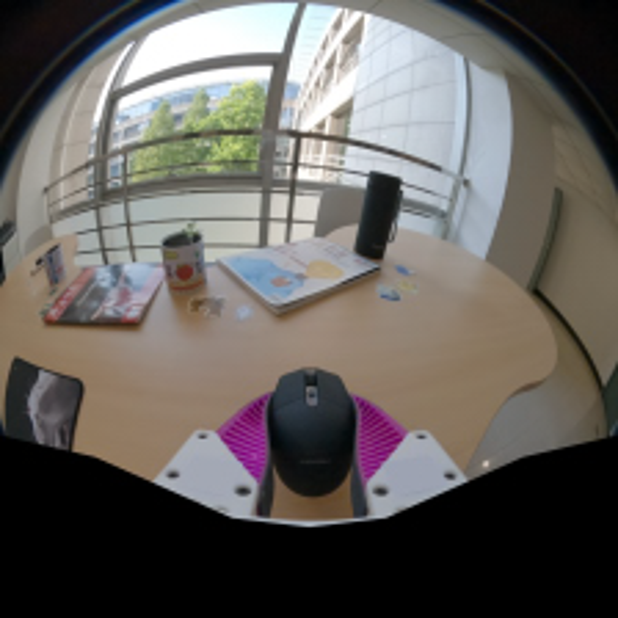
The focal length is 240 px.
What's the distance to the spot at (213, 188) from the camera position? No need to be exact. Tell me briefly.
Depth: 1.5 m.
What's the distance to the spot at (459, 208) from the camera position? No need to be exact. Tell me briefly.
Depth: 1.6 m.
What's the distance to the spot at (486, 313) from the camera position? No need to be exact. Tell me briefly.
Depth: 0.4 m.
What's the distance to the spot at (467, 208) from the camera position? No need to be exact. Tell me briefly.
Depth: 1.5 m.
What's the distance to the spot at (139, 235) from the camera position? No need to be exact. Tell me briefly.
Depth: 1.5 m.
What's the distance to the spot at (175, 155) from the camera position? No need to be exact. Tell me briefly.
Depth: 1.2 m.
